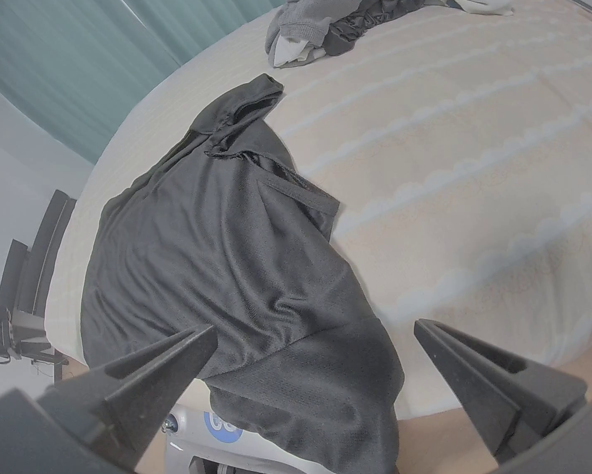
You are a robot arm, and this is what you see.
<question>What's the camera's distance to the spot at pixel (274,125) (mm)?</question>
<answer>269 millimeters</answer>
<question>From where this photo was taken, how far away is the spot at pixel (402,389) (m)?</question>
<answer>0.114 meters</answer>
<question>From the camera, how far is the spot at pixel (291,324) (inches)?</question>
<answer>5.8 inches</answer>
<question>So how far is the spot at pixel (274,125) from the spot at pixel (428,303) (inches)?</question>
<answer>10.6 inches</answer>
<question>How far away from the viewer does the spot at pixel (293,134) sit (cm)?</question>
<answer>24.6 centimeters</answer>
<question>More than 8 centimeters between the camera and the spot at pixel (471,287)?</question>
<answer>yes</answer>
